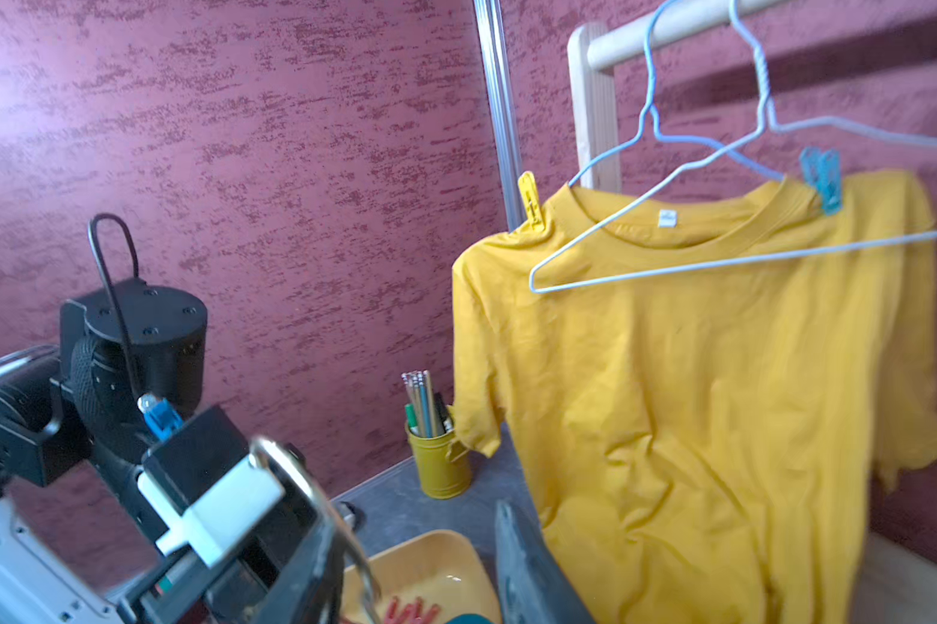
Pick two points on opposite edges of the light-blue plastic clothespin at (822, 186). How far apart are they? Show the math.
Real size: about 5.3 cm
Edge pixels: (819, 149), (825, 214)
Apparent size = sqrt((825 - 819)^2 + (214 - 149)^2) = 65 px
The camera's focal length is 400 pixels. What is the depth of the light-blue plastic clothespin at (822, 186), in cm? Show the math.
Distance from the camera = focal length * real size / apparent size = 400 * 5.3 / 65 = 32.6 cm
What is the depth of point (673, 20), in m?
0.33
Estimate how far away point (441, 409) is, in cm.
70.6
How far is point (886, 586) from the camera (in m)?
0.42
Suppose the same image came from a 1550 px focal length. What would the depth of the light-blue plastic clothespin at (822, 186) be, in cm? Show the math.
Distance from the camera = focal length * real size / apparent size = 1550 * 5.3 / 65 = 126.4 cm
